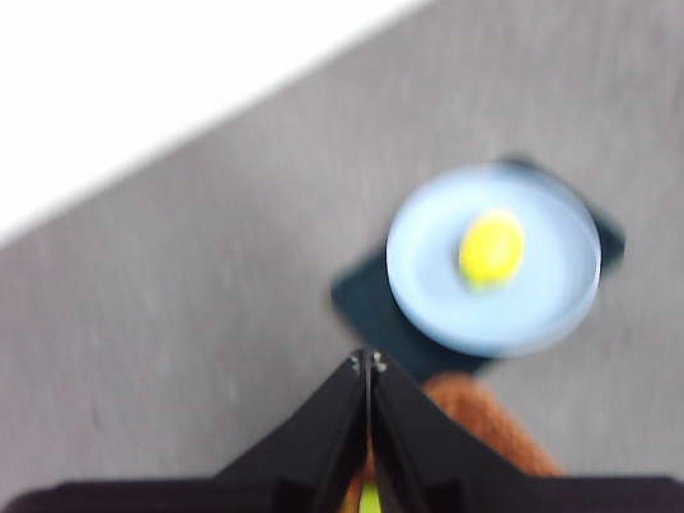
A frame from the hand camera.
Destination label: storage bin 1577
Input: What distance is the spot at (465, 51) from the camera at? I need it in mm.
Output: 781 mm
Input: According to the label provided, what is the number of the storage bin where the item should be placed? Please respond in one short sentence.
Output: The item should be placed in storage bin 1577.
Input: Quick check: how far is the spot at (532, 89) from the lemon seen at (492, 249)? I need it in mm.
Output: 295 mm
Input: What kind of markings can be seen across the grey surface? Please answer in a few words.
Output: Faint, pale streaks
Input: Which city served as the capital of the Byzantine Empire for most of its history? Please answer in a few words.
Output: The city of Constantinople
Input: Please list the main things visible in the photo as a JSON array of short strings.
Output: ["plate", "yellow rounded object", "dark flat object under the plate", "orange-brown object", "yellow-green object", "black gripper", "grey surface"]
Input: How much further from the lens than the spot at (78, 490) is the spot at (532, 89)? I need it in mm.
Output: 665 mm
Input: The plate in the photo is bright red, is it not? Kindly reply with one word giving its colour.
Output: Blue
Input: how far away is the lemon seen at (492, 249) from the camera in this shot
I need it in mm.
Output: 536 mm
